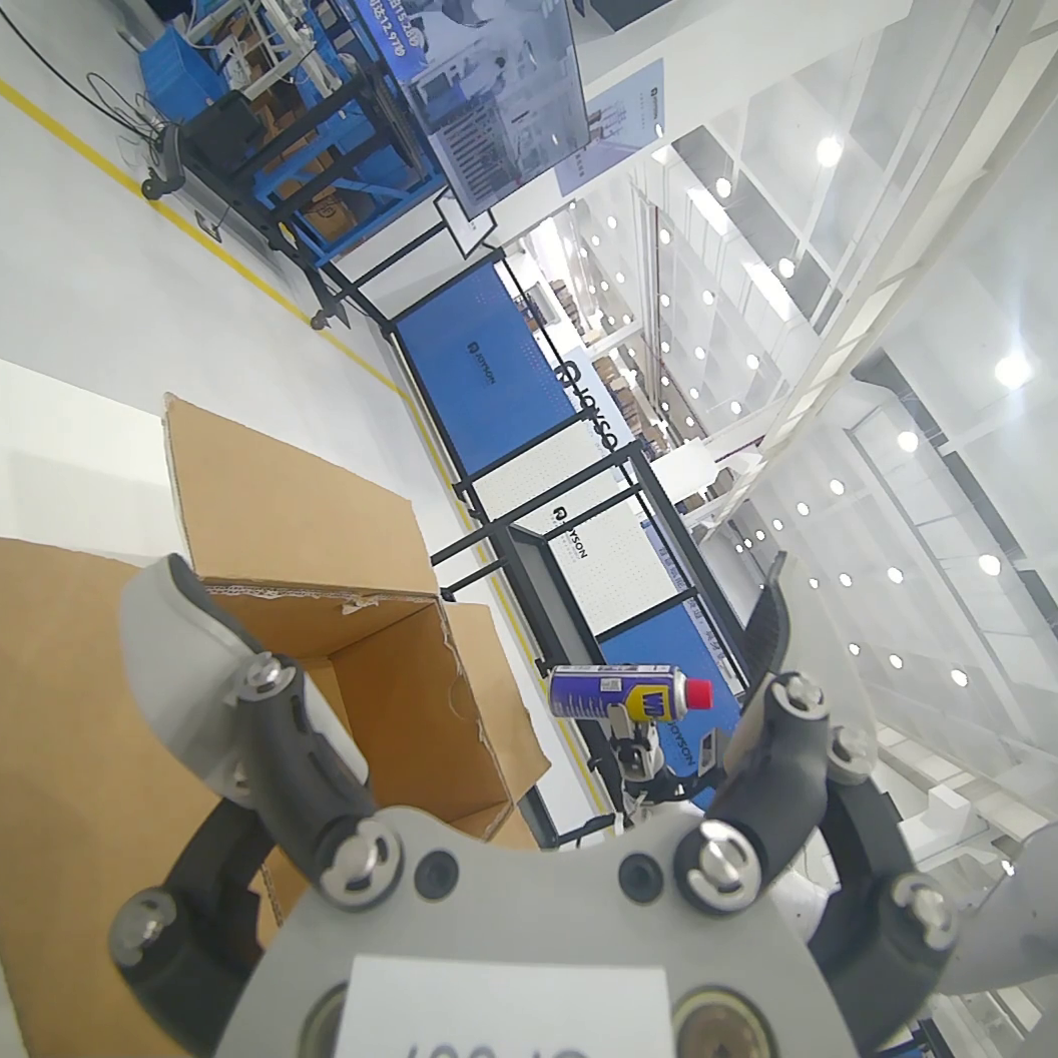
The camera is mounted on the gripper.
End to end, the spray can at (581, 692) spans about 7.6 inches.
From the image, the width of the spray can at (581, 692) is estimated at 2.4 inches.
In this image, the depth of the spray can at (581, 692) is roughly 23.0 inches.
